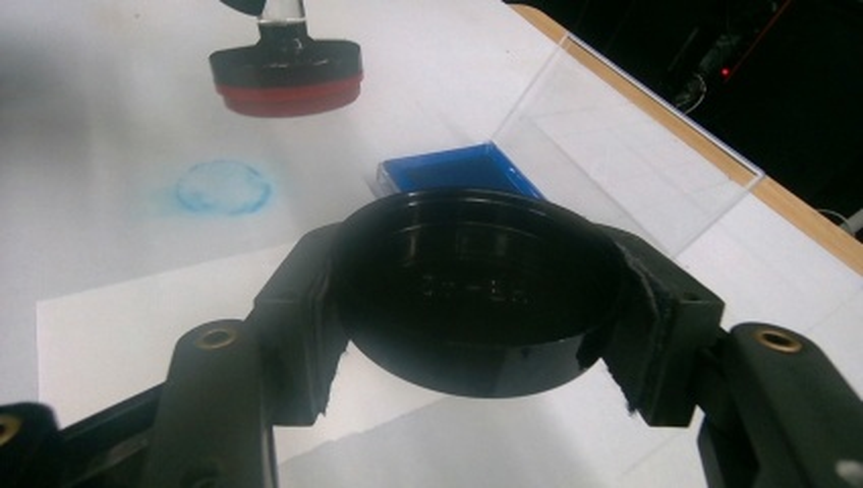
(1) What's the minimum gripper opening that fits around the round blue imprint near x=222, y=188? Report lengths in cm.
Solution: 4.8 centimetres
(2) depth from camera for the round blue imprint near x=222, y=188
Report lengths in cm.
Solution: 24.5 centimetres
